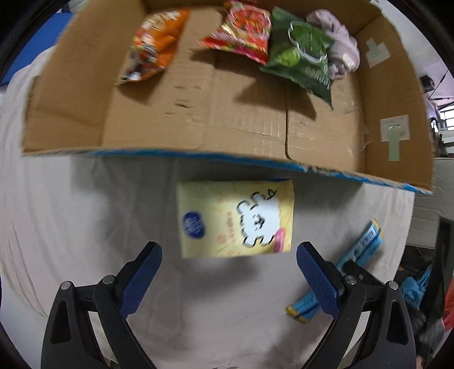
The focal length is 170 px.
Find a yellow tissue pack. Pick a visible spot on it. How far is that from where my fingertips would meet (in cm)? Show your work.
Where the fingertips would meet: at (227, 238), depth ~ 13.1 cm
Yellow tissue pack: at (235, 218), depth ~ 12.0 cm
Ahead = object depth - fingertip depth = 12.0 - 13.1 = -1.1 cm
Right of the fingertips ~ 0.6 cm
Down from the fingertips ~ -1.7 cm
Total distance = sqrt(ahead**2 + right**2 + down**2) = sqrt((-1.1)**2 + 0.6**2 + (-1.7)**2) = 2.1 cm
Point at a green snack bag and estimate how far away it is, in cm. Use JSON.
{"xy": [304, 57], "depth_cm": 10.6}
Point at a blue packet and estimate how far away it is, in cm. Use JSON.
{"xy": [366, 241], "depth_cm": 16.2}
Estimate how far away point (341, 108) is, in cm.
15.2
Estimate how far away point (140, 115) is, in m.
0.14
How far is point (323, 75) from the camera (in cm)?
11.4
